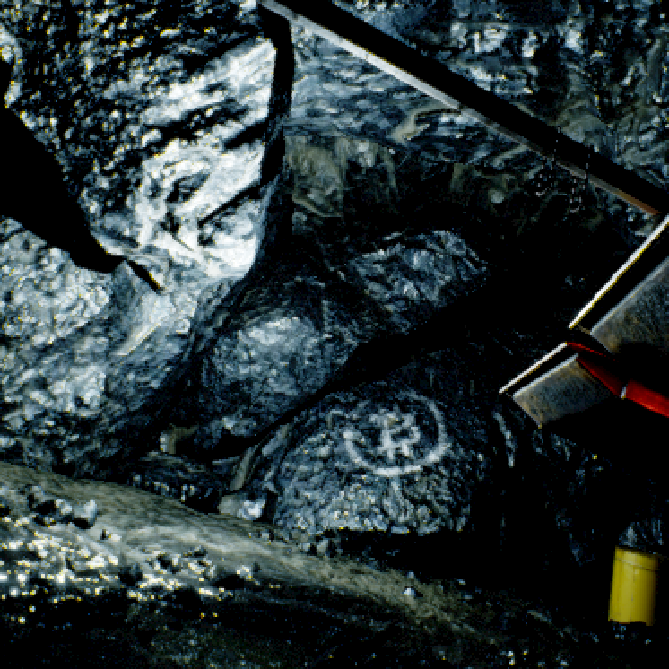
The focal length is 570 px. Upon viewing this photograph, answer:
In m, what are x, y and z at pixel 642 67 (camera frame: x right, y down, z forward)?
(3.25, -2.82, 5.46)

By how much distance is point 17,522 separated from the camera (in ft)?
18.4

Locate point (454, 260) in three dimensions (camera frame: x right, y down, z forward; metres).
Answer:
(2.30, -1.41, 10.61)

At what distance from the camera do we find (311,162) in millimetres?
9702

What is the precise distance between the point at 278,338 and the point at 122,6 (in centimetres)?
686

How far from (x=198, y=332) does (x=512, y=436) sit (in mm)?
5645

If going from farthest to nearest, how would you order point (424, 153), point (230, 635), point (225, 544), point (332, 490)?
point (332, 490)
point (424, 153)
point (225, 544)
point (230, 635)

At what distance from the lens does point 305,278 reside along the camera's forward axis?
1087cm

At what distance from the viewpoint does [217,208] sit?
6.14 metres

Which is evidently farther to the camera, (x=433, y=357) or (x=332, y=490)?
(x=433, y=357)

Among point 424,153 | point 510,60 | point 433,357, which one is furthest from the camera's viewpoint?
point 433,357

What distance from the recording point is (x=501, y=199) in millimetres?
9683

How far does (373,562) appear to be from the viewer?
858 centimetres

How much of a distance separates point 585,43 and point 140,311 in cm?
712

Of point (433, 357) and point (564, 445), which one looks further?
point (433, 357)

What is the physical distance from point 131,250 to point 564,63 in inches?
199

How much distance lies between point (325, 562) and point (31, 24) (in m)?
6.60

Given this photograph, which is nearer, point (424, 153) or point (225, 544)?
point (225, 544)

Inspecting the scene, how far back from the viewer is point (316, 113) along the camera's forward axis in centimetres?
704

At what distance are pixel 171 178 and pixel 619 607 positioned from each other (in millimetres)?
8666

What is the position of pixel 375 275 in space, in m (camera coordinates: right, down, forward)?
(0.83, -1.18, 11.09)

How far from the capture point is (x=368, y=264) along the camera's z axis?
11145mm

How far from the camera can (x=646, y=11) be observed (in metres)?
4.84
